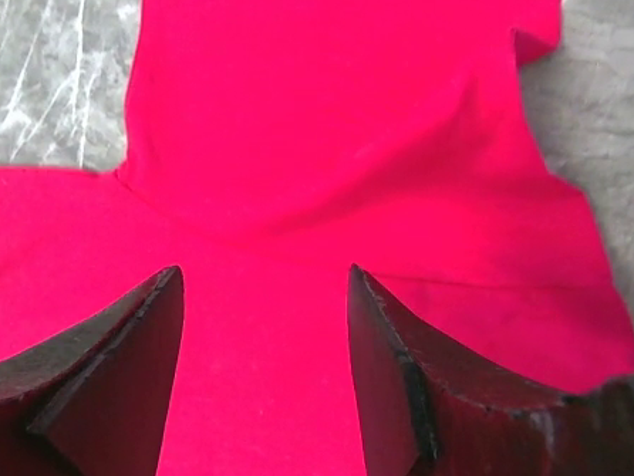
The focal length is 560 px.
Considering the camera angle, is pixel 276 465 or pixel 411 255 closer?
pixel 411 255

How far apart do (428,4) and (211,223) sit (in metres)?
0.13

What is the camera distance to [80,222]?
0.28 m

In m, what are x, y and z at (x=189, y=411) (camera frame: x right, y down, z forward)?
(-0.062, 0.083, 0.270)

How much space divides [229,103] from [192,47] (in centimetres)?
3.1

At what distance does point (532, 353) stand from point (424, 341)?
14.0 cm

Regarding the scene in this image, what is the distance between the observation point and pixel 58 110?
27.3cm

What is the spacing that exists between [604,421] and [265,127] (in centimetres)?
21.4

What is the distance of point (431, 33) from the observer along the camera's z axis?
8.35 inches

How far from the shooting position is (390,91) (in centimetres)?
22.0

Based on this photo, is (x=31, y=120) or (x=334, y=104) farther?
(x=31, y=120)

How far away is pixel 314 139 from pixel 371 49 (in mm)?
43

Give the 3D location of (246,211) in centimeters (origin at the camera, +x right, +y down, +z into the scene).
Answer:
(-3.1, -1.2, 24.6)

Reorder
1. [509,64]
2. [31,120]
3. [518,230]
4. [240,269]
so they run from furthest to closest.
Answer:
[31,120]
[240,269]
[518,230]
[509,64]

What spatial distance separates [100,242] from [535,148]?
0.663 feet

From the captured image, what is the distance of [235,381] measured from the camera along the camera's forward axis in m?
0.26

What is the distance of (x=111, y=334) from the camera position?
9.6cm

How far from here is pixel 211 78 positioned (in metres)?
0.24

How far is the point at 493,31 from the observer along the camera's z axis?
205mm

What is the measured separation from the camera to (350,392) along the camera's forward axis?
0.24 metres

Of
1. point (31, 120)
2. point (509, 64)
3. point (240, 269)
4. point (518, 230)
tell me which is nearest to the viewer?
point (509, 64)

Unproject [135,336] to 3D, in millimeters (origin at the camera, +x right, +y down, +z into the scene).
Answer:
(-33, 18, 101)

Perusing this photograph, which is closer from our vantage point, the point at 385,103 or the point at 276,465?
the point at 385,103
